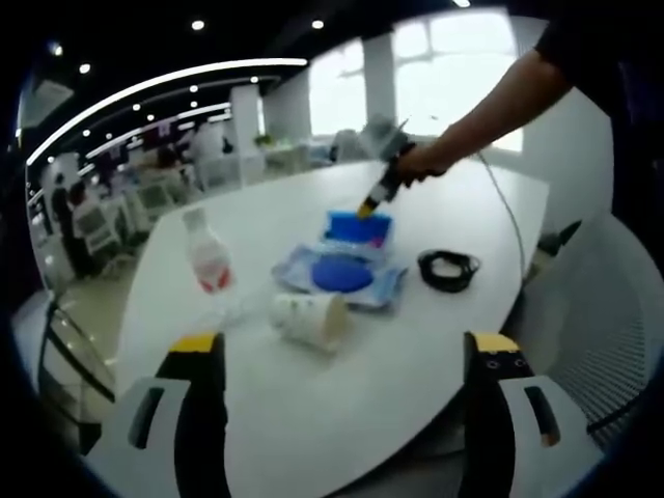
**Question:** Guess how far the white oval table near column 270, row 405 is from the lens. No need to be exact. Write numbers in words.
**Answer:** eighteen centimetres

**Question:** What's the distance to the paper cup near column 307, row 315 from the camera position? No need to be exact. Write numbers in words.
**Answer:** twenty-three centimetres

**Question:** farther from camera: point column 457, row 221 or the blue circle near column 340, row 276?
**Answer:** point column 457, row 221

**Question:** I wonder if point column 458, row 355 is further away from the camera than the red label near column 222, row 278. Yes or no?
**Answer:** no

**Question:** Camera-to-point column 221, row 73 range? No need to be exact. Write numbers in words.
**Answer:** three hundred forty-one centimetres

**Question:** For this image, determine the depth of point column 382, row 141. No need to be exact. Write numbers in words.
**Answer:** thirty-two centimetres

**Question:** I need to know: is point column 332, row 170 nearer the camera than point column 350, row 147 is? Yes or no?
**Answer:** yes

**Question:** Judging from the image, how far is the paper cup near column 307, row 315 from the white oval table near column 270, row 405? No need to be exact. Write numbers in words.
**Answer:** twelve centimetres

